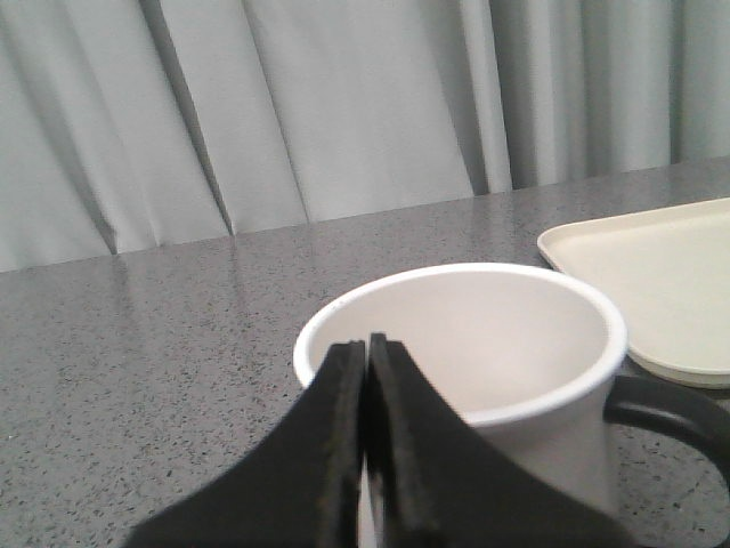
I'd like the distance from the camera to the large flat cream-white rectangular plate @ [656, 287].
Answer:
0.349 meters
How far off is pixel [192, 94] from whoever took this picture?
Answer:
0.579 meters
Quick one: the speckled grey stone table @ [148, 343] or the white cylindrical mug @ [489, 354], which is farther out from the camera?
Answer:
the speckled grey stone table
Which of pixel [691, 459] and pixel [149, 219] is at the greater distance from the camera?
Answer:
pixel [149, 219]
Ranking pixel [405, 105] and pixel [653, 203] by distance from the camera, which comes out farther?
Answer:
pixel [405, 105]
